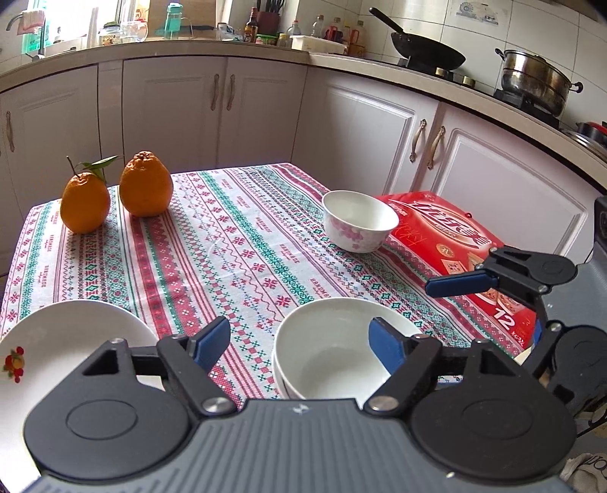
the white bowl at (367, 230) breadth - 8.7 cm
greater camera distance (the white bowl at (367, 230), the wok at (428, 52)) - The wok
